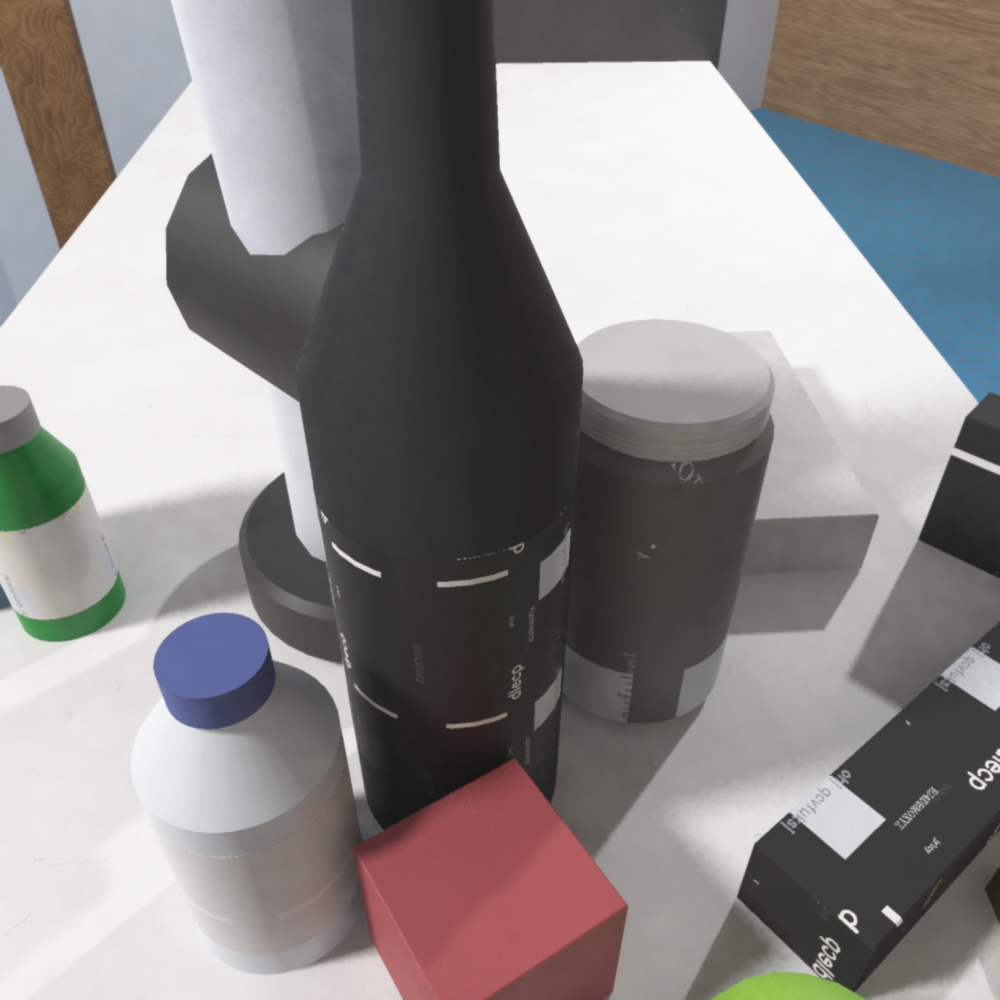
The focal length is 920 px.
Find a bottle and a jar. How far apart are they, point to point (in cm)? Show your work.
Bottle: at (250, 796), depth ~ 24.8 cm
Jar: at (661, 513), depth ~ 30.1 cm
Difference across the image ~ 14.2 cm
Depth difference = 30.1 - 24.8 = 5.3 cm
Distance = sqrt(difference across the image**2 + depth difference**2) = sqrt(14.2**2 + 5.3**2) = 15.2 cm
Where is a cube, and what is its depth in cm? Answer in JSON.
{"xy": [490, 899], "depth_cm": 26.2}
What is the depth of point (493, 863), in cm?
27.0
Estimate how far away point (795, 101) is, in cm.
353.7
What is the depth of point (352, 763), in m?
0.36
